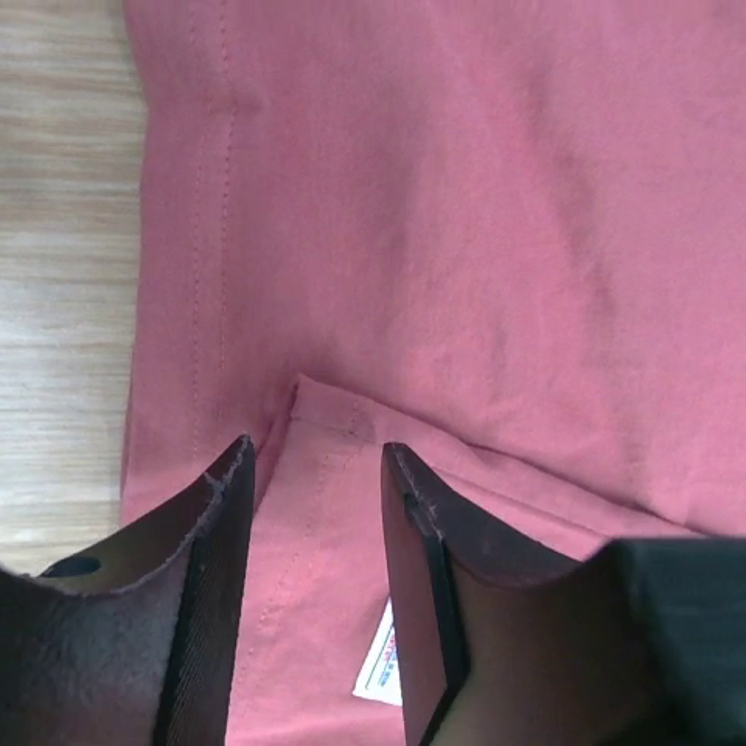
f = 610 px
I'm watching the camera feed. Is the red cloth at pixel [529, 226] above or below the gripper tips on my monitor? above
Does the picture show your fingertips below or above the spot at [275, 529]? above
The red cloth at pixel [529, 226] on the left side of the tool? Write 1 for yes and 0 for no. 0
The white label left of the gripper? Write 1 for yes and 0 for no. 0
